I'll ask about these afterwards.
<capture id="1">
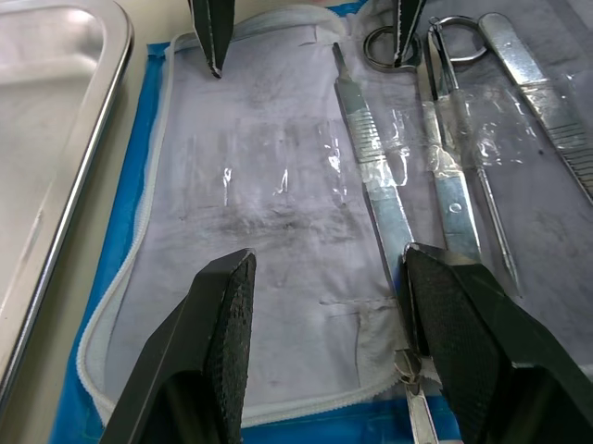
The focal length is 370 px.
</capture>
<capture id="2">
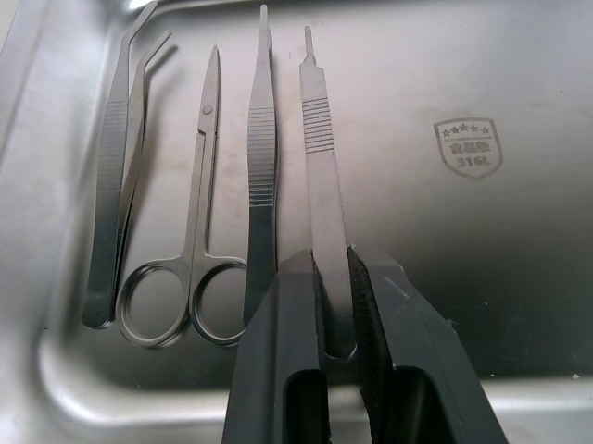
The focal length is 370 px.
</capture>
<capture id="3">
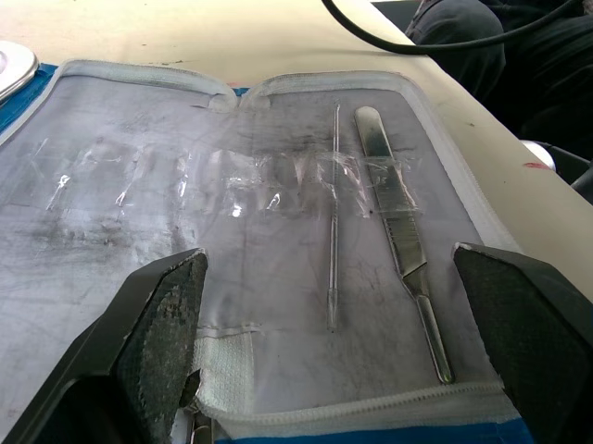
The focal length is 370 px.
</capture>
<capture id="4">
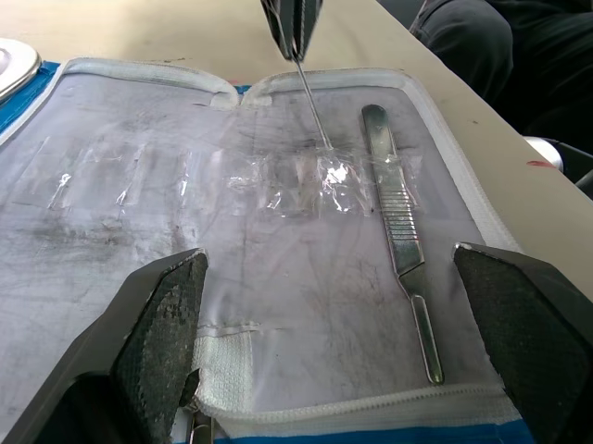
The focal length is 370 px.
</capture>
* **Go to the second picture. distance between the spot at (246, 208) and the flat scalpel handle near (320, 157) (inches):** 1.1
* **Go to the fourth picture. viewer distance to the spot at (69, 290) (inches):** 3.7
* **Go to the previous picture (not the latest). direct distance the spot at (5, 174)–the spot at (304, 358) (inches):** 4.7
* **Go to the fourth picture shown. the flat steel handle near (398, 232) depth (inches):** 4.4
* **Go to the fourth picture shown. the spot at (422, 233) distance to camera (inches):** 4.3
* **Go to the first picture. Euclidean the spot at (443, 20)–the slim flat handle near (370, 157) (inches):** 3.0
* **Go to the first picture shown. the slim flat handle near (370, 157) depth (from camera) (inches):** 4.9
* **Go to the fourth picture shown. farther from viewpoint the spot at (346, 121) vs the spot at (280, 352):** spot at (346, 121)
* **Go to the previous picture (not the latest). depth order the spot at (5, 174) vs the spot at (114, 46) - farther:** spot at (114, 46)
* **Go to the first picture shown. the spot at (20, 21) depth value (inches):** 7.2
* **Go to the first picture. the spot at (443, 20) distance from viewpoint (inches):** 5.9
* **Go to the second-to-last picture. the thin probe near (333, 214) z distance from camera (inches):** 4.5
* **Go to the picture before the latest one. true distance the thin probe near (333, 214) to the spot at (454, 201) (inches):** 1.6
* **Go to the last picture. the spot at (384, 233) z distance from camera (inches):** 4.4
